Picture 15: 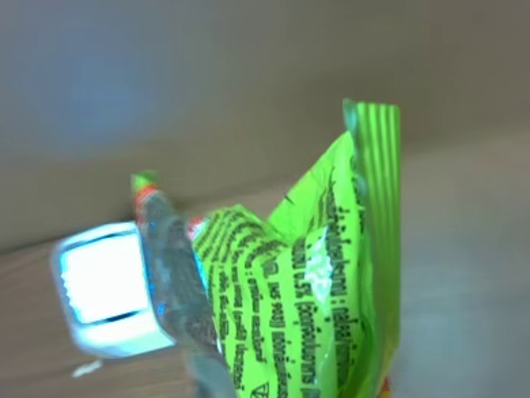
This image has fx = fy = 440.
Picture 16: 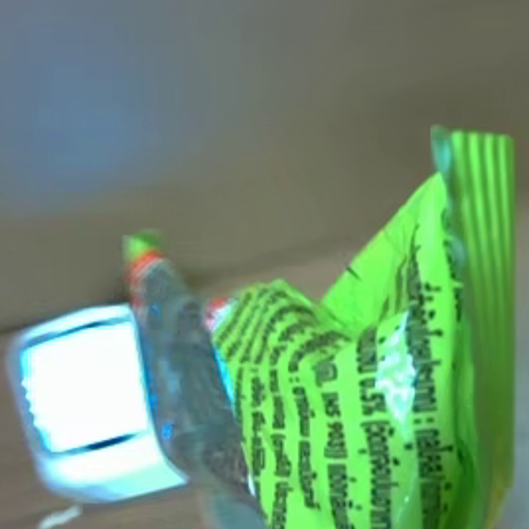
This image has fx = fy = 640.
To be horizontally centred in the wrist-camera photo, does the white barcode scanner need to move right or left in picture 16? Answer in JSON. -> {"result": "right"}
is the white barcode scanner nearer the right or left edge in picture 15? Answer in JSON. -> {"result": "left"}
